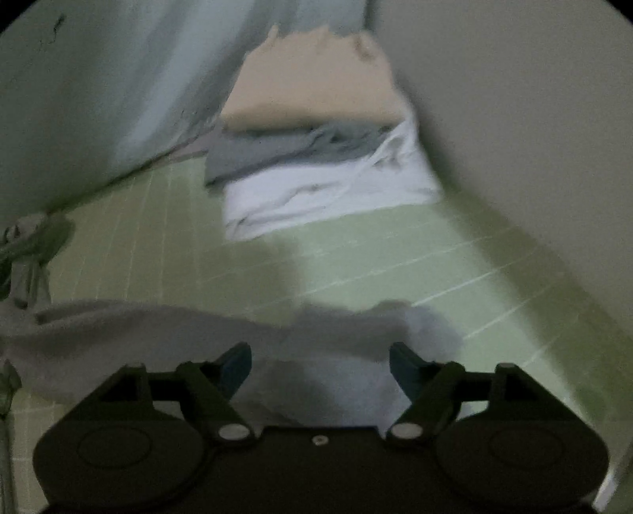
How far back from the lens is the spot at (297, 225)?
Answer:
30.8 centimeters
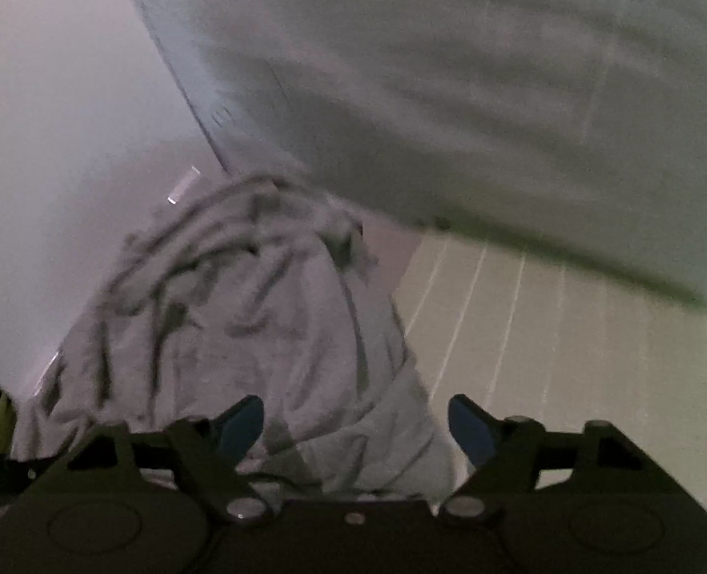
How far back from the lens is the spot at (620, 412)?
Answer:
18.5 centimeters
